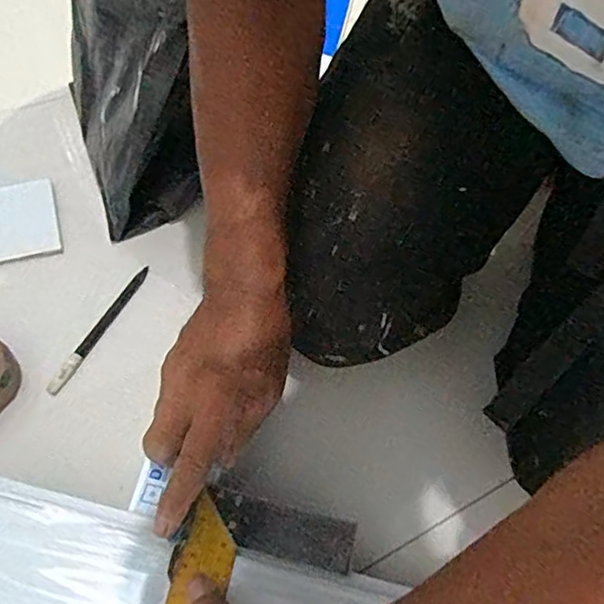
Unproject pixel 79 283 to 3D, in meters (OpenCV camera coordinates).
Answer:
(-0.218, -0.019, 0.571)

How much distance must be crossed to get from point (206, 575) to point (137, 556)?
2.03 inches

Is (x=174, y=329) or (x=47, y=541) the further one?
(x=174, y=329)

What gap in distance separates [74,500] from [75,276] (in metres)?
0.230

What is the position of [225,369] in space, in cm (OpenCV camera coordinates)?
(-5.1, 4.5, 39.5)

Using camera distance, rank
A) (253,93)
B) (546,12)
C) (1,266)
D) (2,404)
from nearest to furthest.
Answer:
(546,12) < (253,93) < (2,404) < (1,266)

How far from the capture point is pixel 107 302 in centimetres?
56.0

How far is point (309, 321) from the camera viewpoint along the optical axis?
45.9 cm

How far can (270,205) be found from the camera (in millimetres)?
406

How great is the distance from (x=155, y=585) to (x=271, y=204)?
0.278 metres

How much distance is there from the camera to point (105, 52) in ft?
1.734

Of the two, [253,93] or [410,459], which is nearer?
[253,93]

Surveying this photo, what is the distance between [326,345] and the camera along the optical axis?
0.470m

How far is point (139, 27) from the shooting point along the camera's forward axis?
1.589 ft

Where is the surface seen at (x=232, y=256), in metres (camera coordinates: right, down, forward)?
(-0.048, -0.031, 0.404)

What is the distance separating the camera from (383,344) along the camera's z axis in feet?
1.618

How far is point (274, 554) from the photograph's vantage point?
0.442 m

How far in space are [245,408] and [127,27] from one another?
13.18 inches

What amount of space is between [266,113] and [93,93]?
0.863ft

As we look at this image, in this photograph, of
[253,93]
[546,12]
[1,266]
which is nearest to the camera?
[546,12]

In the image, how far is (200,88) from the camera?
15.18 inches

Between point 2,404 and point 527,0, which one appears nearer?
point 527,0

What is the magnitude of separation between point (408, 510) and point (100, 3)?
501 mm
